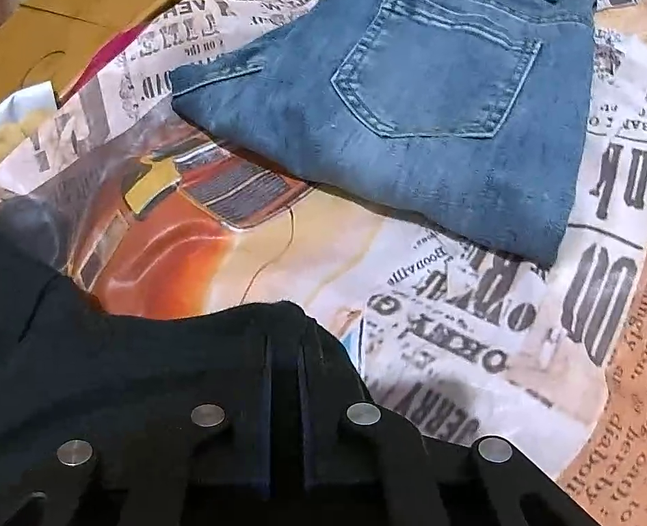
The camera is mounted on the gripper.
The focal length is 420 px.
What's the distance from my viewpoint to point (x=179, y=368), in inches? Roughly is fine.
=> 6
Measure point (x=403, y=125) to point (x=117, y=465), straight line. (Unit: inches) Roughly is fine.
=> 8
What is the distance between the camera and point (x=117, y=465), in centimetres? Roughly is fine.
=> 6
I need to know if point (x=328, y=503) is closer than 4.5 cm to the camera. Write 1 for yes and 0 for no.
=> 0
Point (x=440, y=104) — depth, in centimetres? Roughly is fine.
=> 22
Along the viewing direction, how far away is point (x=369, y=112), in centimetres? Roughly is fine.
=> 22
